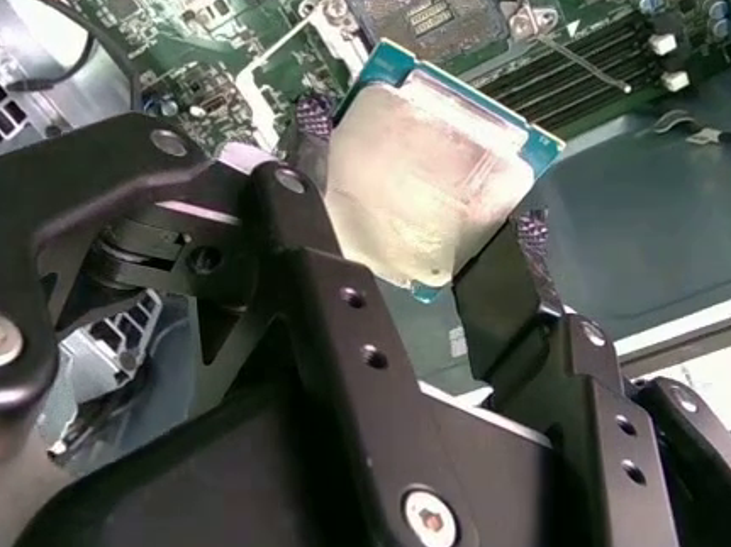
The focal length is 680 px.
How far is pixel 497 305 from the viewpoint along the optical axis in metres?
0.139

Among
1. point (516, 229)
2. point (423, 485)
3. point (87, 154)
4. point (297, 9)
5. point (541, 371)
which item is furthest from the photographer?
point (297, 9)

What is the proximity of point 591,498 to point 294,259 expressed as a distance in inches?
1.85

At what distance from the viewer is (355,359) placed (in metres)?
0.078

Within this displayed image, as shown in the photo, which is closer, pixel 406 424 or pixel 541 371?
pixel 406 424

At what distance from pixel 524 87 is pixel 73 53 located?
0.224 meters

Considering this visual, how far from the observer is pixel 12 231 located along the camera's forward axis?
75 millimetres

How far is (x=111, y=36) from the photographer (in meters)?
0.311

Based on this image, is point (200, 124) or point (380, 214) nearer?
point (380, 214)

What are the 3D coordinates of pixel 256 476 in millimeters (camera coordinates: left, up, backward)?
(11, -20, -67)

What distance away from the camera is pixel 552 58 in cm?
31.2

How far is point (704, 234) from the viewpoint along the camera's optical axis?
252mm

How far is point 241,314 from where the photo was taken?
11.0 cm

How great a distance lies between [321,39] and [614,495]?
27.2 cm

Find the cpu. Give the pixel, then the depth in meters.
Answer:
(428, 178), 0.139 meters

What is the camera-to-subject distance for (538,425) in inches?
4.16

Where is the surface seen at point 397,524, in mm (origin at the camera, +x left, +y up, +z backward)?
(-3, -22, -61)

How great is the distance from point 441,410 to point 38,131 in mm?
329
